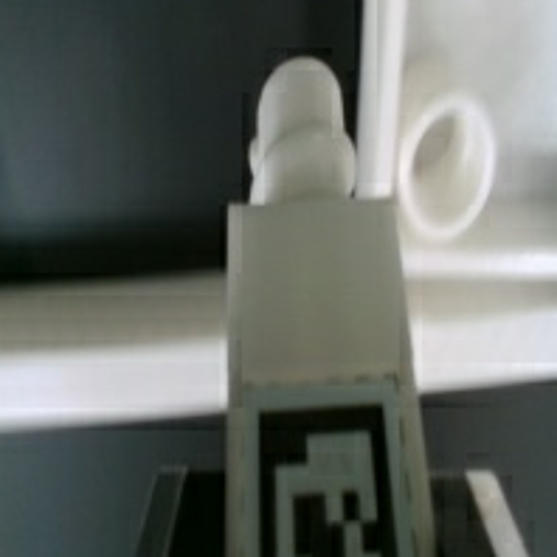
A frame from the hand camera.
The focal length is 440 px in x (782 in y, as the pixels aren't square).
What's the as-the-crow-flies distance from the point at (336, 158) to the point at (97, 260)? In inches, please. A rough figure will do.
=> 6 inches
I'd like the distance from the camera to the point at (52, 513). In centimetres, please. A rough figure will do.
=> 25 centimetres
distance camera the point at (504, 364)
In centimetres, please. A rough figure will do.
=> 18 centimetres
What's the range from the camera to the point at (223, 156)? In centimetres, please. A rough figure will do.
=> 18 centimetres
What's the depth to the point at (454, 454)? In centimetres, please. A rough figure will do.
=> 24 centimetres
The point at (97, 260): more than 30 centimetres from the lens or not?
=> No
